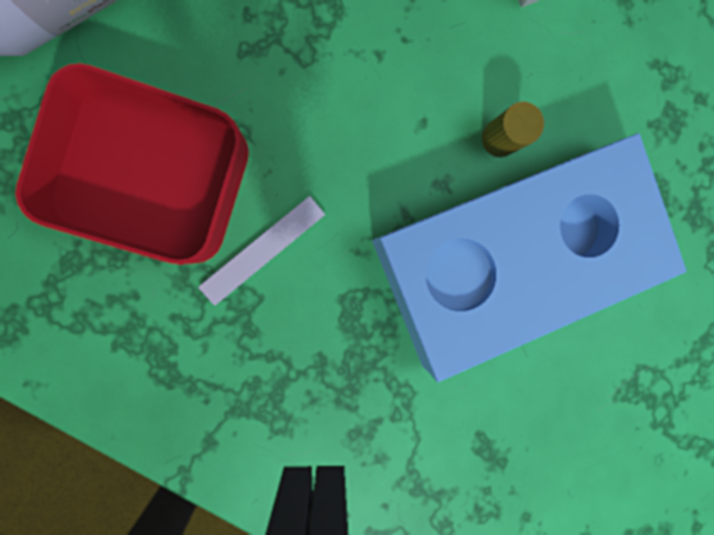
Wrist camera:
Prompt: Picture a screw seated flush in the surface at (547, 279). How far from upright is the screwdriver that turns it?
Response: 0 deg

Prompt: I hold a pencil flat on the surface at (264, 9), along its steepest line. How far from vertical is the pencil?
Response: 90 deg

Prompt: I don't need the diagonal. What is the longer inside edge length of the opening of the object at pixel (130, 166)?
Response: 0.08 m

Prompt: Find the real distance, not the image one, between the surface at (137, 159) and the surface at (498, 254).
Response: 0.18 m

